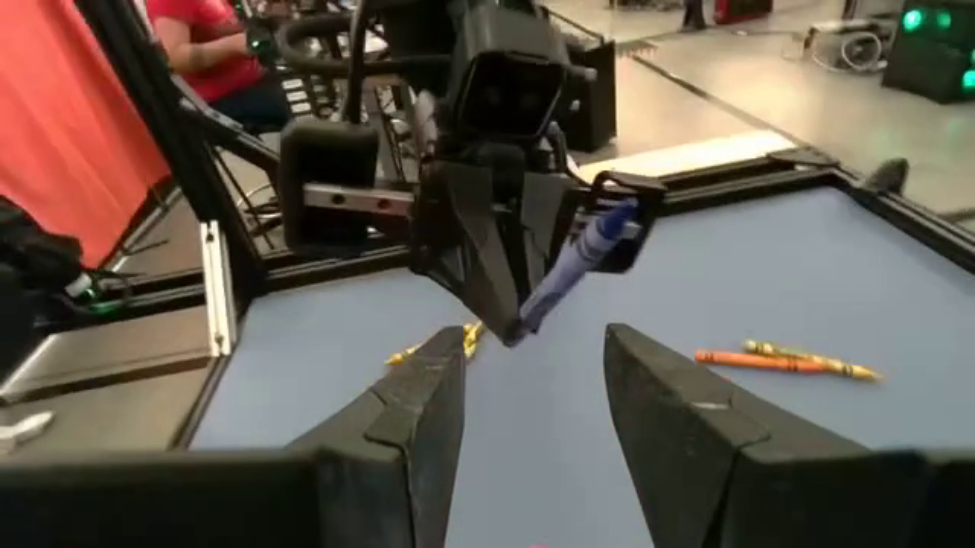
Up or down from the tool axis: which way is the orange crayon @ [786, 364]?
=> Down.
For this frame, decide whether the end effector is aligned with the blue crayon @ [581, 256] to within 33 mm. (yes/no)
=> Yes.
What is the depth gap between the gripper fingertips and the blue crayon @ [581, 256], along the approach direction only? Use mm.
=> 43 mm.
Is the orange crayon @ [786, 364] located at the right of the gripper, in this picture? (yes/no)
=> Yes.
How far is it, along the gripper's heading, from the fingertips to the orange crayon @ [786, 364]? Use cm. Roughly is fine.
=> 25 cm.
